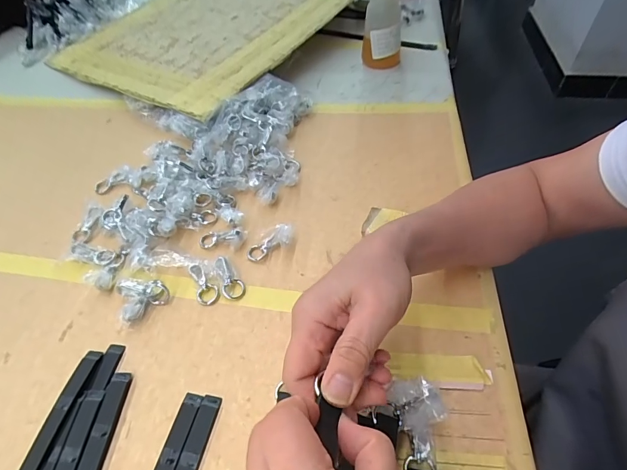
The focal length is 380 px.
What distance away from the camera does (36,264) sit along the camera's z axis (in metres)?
0.415

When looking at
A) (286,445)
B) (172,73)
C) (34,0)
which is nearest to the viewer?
(286,445)

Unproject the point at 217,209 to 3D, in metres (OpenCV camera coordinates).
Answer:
(-0.115, -0.030, 0.454)

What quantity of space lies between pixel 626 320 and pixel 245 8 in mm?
756

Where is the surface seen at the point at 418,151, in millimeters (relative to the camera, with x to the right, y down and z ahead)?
(142, -113, 511)

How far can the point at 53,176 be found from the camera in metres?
0.518

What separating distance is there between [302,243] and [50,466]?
0.281 metres

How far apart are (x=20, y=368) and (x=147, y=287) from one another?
125mm

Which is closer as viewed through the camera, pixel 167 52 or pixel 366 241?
pixel 366 241

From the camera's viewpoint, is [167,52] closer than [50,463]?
No

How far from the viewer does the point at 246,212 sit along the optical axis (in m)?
0.454

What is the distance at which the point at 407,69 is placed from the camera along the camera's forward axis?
656 millimetres

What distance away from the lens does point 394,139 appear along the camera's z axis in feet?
1.737

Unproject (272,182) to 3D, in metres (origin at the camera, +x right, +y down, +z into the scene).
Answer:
(-0.050, -0.065, 0.470)

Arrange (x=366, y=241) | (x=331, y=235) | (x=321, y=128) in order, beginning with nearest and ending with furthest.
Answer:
(x=366, y=241)
(x=331, y=235)
(x=321, y=128)

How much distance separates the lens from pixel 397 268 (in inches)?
9.89

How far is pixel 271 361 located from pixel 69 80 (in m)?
0.638

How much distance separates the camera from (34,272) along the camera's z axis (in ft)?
1.341

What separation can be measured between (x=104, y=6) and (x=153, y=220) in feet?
2.245

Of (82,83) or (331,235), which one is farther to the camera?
(82,83)

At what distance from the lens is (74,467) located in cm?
28.4

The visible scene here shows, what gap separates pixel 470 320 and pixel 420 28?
0.732 m

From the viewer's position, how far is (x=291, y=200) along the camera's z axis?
0.462m
